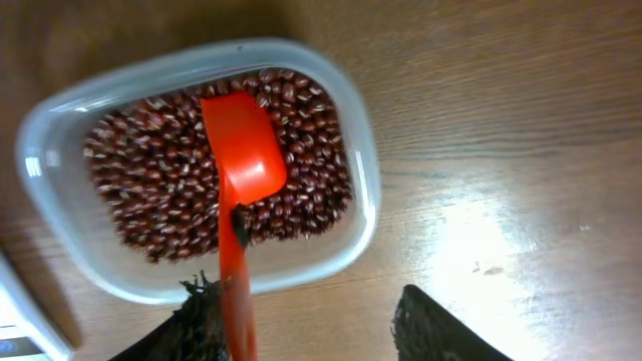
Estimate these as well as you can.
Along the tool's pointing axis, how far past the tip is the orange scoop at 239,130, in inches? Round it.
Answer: Still 3 in.
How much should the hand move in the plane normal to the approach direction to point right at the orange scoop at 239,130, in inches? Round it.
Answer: It's 1 in left and 1 in up in the gripper's frame.
